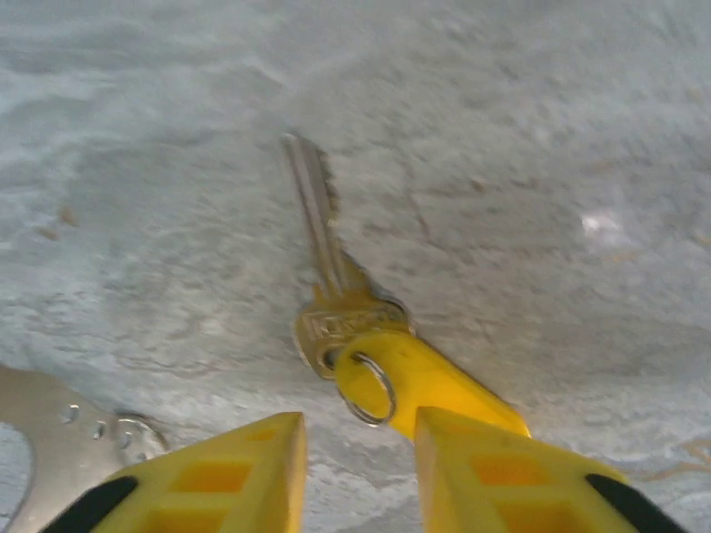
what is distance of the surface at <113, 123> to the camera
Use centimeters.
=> 7.9 centimeters.
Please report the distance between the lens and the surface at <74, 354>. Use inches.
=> 4.4 inches.
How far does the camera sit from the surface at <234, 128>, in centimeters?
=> 7.6 centimeters.
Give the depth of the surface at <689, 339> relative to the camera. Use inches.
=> 3.1 inches.
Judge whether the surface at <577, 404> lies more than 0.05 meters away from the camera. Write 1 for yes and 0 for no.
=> 1
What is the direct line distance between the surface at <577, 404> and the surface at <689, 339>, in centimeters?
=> 2.4 centimeters.
